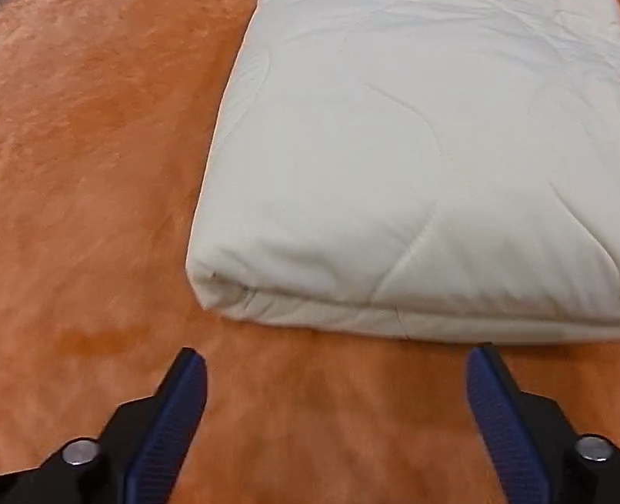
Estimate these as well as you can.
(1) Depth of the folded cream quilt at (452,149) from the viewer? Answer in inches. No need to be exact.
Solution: 7
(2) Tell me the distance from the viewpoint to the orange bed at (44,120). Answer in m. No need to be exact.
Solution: 0.33
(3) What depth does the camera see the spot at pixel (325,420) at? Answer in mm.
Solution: 210
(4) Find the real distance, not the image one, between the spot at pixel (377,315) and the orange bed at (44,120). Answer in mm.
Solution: 306
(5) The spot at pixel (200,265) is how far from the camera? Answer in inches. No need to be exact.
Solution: 8
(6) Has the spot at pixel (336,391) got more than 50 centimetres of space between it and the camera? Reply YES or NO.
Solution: NO
